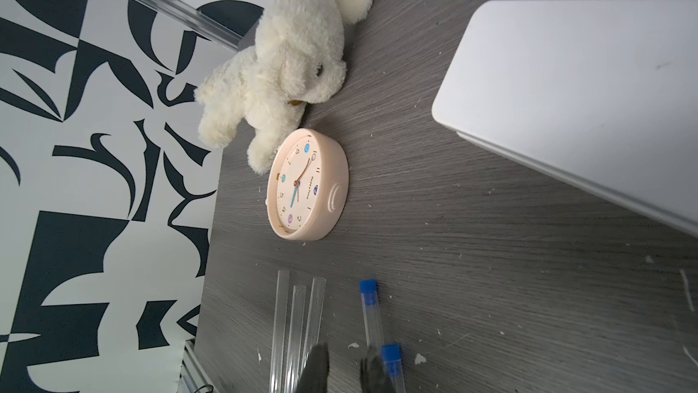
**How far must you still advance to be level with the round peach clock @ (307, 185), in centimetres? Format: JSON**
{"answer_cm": 21.9}

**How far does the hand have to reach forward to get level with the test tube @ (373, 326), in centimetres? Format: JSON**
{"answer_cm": 11.4}

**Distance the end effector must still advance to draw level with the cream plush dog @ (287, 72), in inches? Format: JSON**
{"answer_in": 9.5}

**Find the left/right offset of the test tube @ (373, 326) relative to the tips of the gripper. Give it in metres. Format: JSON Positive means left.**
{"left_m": -0.015}

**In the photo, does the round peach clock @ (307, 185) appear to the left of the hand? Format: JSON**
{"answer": true}

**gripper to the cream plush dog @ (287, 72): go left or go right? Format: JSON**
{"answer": "left"}

